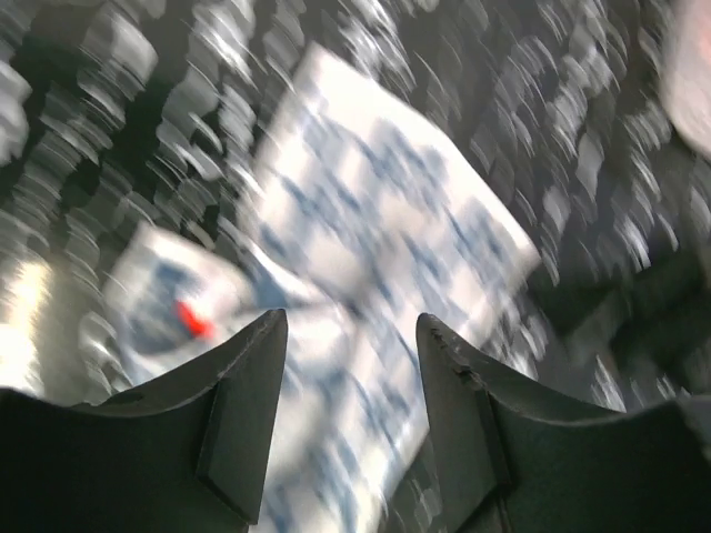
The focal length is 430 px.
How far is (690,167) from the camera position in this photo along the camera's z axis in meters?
0.50

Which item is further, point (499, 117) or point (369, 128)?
point (499, 117)

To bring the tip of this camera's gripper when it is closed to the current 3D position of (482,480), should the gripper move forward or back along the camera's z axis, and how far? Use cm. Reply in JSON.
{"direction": "back", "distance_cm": 7.1}

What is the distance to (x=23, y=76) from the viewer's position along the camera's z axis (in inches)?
9.58

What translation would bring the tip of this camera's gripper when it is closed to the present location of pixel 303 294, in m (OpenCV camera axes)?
(-0.036, -0.002, 0.162)

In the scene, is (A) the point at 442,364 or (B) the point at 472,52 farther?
(B) the point at 472,52

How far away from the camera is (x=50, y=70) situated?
0.815 feet

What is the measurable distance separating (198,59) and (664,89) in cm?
48.9

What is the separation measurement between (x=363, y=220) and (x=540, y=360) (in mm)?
220

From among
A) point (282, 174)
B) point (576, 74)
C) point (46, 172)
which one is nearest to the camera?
point (46, 172)

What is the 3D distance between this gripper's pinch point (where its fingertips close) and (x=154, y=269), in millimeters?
177

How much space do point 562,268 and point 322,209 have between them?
24.8 cm

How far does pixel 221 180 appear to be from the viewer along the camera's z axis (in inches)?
11.32

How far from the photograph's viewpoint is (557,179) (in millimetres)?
412

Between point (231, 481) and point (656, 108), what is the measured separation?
56.9cm

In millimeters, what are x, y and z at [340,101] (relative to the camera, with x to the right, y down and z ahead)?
(-12, -126, 322)

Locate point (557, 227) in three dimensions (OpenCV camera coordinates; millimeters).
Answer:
(191, -42, 412)

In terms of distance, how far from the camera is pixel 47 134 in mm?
248

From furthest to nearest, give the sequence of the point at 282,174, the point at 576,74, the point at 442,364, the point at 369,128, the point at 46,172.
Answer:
the point at 576,74
the point at 369,128
the point at 282,174
the point at 46,172
the point at 442,364

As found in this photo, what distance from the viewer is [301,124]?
0.31 m

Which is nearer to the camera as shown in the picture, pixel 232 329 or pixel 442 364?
pixel 442 364

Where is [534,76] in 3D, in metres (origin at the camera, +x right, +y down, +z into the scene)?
(0.166, -0.182, 0.401)

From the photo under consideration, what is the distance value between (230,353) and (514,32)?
41.1 cm

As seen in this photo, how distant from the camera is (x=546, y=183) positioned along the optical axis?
16.00 inches

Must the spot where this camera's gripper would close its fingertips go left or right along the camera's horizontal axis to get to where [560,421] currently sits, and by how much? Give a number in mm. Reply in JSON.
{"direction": "right", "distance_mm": 31}

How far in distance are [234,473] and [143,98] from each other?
25.6cm

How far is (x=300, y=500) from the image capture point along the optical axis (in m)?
0.31
